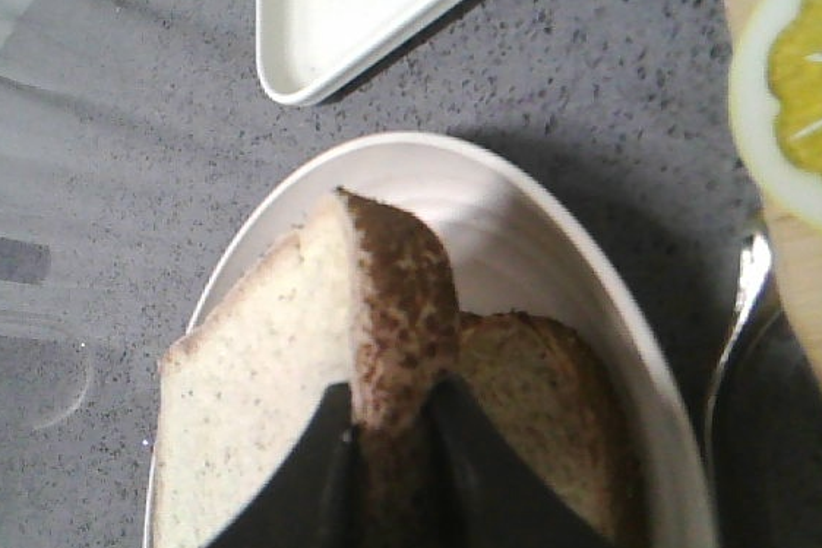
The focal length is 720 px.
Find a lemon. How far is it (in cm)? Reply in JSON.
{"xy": [796, 53], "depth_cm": 12.3}
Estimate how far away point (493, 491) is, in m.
0.08
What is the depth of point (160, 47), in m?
0.41
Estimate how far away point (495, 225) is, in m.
0.17
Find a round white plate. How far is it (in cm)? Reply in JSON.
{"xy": [519, 250], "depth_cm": 16.7}
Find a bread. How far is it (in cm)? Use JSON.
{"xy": [536, 379], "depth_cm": 14.1}
